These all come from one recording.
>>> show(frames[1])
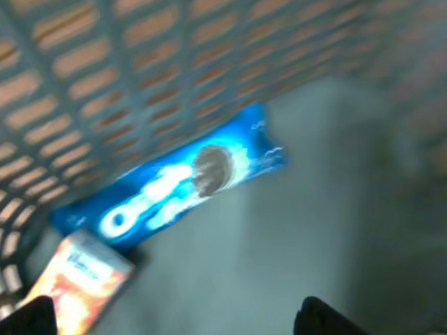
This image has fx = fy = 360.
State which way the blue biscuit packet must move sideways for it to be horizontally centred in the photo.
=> Right
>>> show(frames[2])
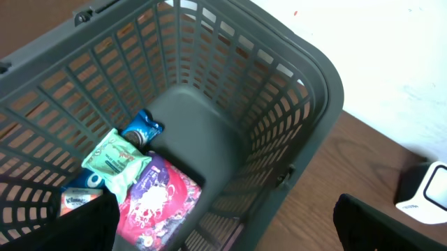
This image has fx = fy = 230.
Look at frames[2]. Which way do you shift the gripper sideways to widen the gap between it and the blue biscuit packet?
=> Right
